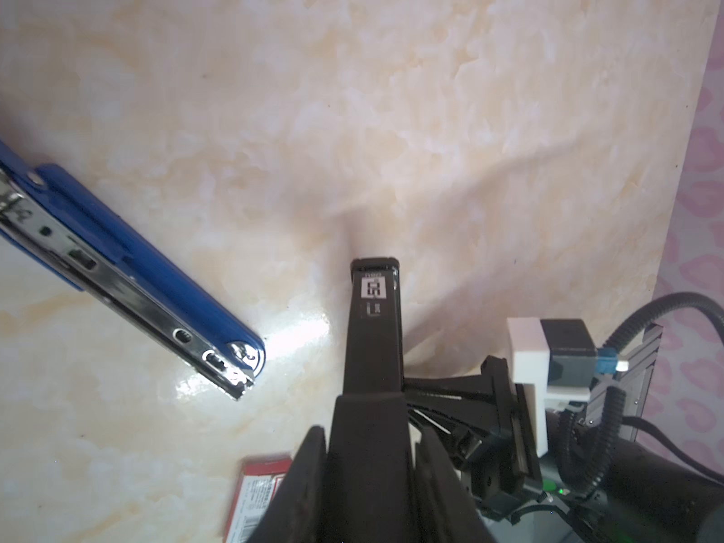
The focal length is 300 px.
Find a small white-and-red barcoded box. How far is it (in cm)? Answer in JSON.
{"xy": [264, 473], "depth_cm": 23.5}
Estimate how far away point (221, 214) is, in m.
0.181
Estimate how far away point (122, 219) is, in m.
0.161
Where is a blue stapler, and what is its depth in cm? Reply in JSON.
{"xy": [32, 204], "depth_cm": 12.4}
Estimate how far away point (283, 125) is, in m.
0.182
